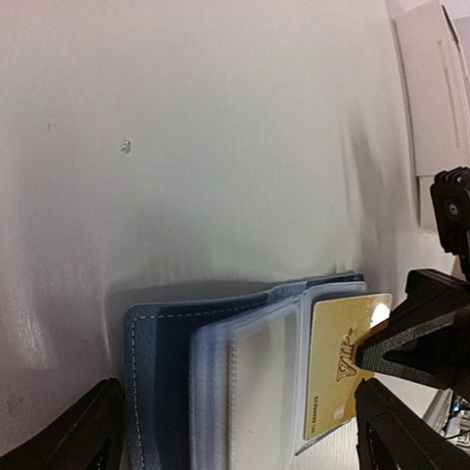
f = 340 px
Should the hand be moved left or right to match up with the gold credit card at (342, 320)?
Right
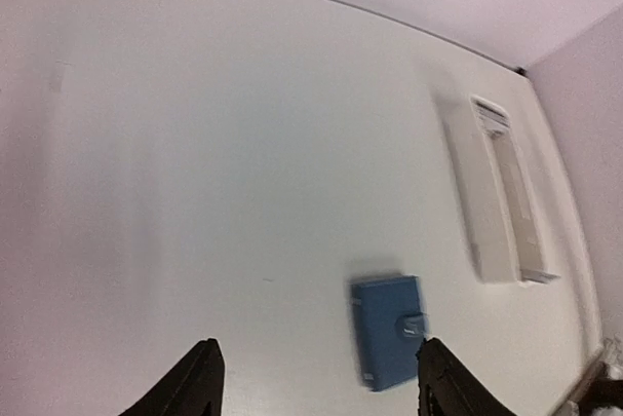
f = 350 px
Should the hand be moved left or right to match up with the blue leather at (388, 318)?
Right
